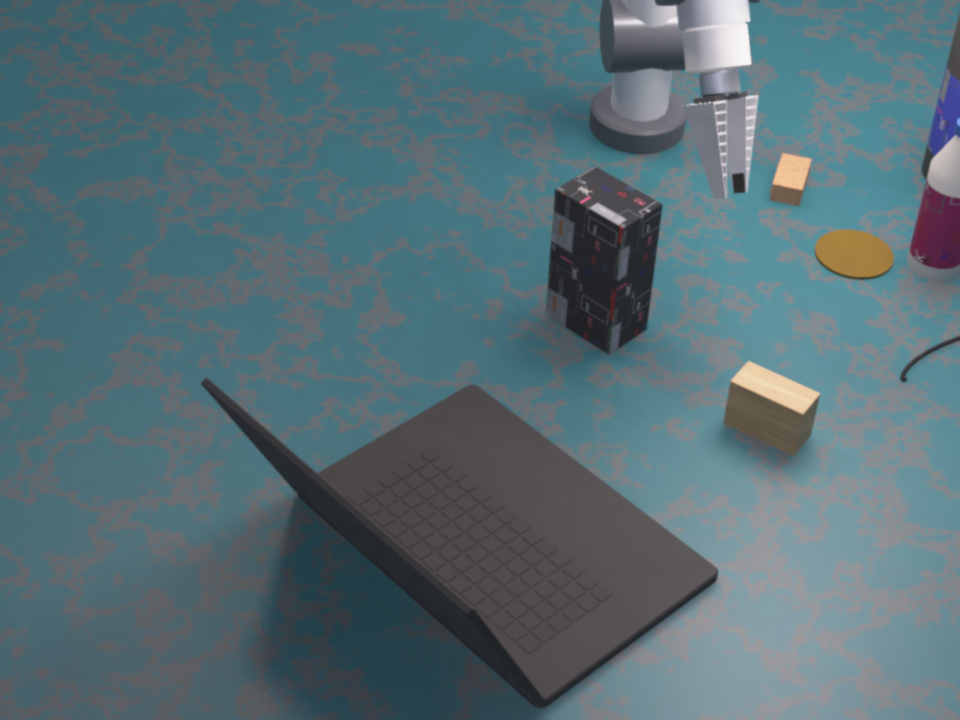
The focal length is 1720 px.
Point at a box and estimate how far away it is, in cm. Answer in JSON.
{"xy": [602, 259], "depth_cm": 184.3}
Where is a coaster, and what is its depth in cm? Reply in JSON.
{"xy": [854, 254], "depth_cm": 206.1}
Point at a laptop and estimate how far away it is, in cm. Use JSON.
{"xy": [499, 538], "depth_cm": 168.1}
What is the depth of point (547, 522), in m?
1.701
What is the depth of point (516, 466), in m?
1.758
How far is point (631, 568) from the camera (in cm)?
165.8
